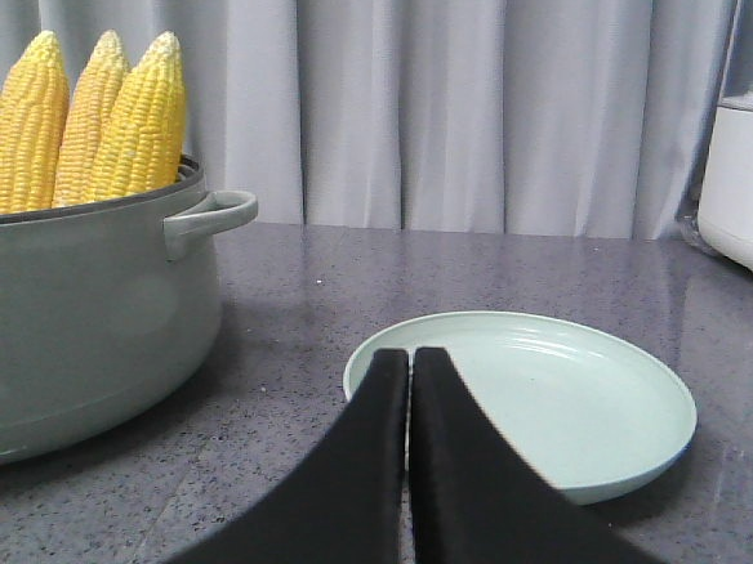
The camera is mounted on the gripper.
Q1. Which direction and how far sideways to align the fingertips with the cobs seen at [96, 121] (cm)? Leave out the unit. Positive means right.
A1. -21.0

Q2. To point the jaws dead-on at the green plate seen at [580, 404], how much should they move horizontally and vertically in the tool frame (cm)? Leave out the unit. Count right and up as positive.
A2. +10.3, -16.5

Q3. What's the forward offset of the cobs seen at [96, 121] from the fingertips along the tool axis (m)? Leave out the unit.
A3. 0.331

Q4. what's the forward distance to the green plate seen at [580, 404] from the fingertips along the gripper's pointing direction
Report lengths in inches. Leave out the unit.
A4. 8.8

